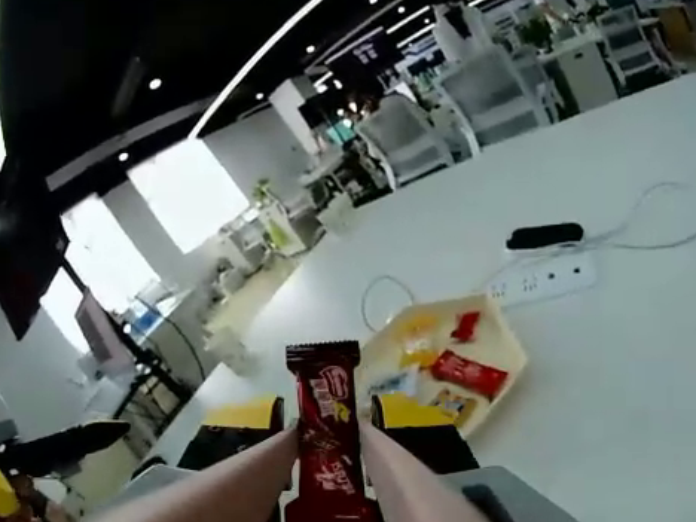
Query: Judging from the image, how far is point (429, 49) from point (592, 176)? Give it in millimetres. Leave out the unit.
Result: 6187
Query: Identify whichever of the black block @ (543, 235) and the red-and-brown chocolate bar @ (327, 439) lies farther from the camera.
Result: black block
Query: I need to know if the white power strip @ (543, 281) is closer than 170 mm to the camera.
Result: Nope
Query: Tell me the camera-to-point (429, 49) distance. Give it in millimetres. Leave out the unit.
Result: 4999
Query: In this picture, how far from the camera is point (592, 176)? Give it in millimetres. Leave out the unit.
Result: 398
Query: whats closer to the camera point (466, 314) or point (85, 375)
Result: point (466, 314)
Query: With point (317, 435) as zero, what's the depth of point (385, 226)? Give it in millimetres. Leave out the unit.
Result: 677
